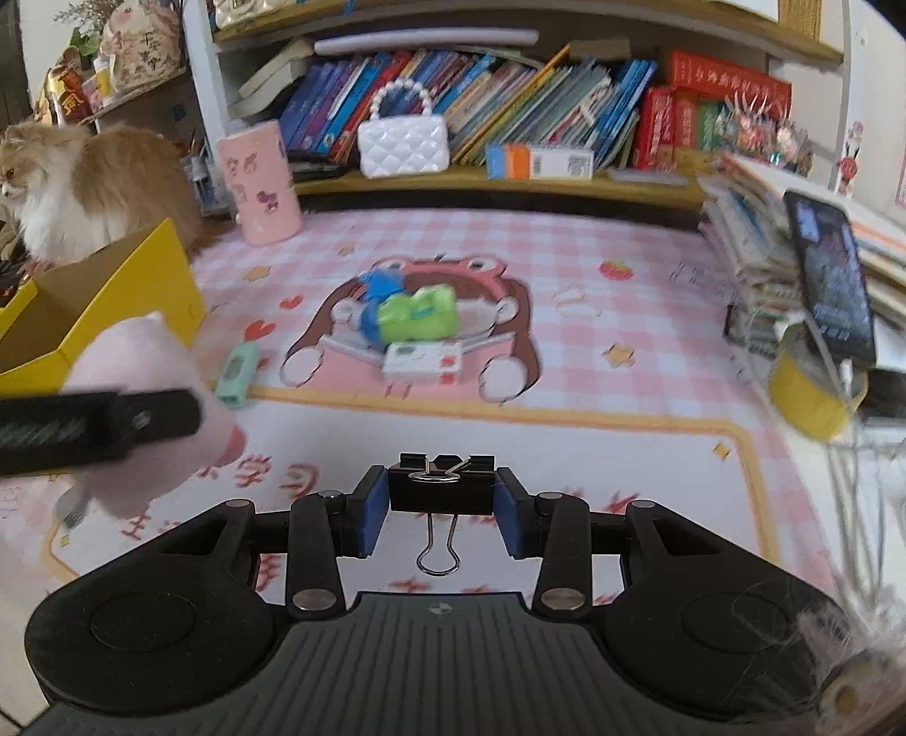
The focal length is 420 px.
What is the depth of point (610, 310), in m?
0.361
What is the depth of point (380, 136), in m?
0.519
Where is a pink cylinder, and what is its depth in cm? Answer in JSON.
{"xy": [253, 157], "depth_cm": 44.5}
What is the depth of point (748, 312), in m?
0.342
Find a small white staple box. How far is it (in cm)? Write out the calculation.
Pixel: (407, 361)
Endpoints: (383, 362), (461, 362)
Apparent span = 461 - 383 = 78 px
Actual span ~ 5.7 cm
Distance from the camera = focal length * actual span / apparent span = 420 * 5.7 / 78 = 30.7 cm
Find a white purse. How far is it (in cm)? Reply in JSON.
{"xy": [407, 144], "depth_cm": 52.6}
